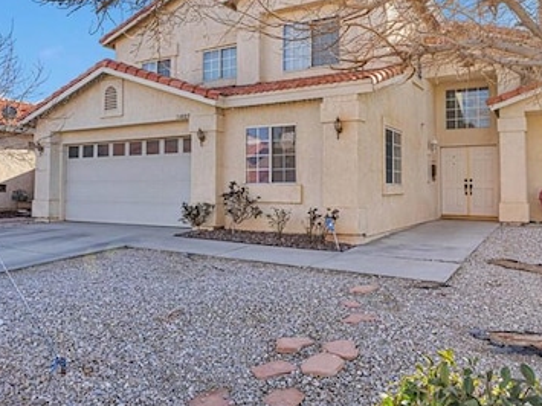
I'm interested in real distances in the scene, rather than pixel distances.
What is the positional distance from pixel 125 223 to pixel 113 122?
3175 millimetres

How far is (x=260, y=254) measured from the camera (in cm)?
931

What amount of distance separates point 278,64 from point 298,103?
2230mm

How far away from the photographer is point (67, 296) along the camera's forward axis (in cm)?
639

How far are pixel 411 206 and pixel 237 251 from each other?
6.34 m

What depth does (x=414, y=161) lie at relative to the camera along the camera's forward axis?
14.0 metres

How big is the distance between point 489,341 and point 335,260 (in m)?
3.99

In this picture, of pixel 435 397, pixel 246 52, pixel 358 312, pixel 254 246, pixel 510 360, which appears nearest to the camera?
pixel 435 397

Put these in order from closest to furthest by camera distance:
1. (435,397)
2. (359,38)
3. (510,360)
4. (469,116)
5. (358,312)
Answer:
1. (435,397)
2. (510,360)
3. (358,312)
4. (359,38)
5. (469,116)

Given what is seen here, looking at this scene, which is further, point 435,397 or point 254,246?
point 254,246

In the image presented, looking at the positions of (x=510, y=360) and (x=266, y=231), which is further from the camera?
(x=266, y=231)

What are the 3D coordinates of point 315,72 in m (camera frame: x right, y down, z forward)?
(1.18, -3.52, 11.96)

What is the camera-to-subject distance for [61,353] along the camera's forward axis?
454 cm

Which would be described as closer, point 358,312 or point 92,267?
point 358,312

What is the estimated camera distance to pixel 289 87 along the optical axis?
35.3 feet

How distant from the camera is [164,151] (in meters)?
13.6

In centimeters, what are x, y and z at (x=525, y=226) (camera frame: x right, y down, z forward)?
(746, 64, 1362)

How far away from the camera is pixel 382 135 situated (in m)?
11.3

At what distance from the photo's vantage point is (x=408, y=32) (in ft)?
21.1

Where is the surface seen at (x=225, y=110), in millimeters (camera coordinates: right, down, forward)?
(-1254, -2534, 12168)

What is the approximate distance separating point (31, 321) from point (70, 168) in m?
11.3

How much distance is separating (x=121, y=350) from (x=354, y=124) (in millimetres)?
7274

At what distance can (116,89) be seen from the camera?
1363cm
